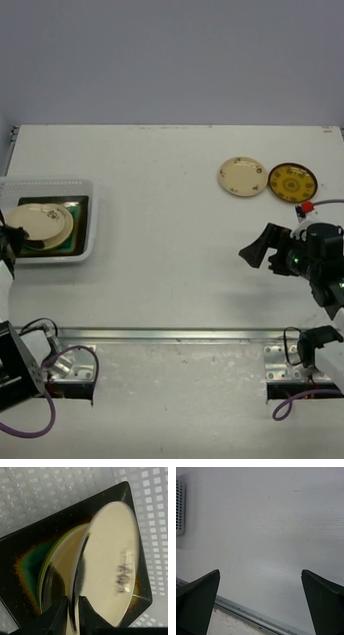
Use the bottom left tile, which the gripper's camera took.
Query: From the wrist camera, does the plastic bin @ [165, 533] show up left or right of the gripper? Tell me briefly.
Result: Right, that's it.
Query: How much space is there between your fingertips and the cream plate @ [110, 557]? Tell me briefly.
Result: Something like 8.5cm.
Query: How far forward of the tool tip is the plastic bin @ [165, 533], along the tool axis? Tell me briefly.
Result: Still 11.9cm.
